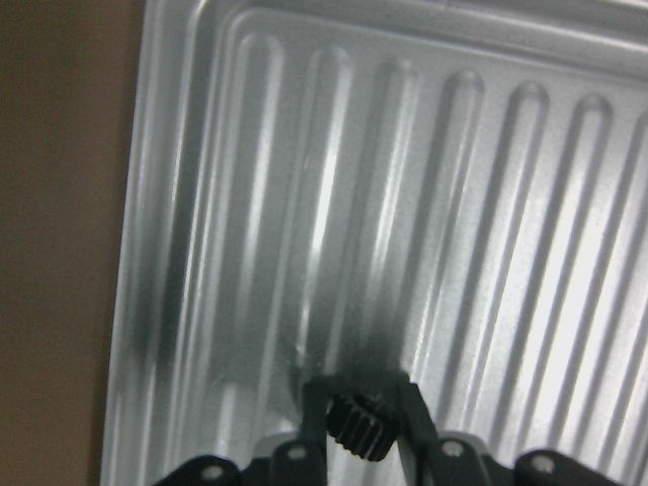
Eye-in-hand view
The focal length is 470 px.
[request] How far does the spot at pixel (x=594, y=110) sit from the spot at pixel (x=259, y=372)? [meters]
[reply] roughly 0.132 m
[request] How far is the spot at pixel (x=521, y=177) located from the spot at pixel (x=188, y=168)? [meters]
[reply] roughly 0.101 m
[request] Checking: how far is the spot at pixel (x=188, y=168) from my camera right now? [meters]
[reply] roughly 0.140 m
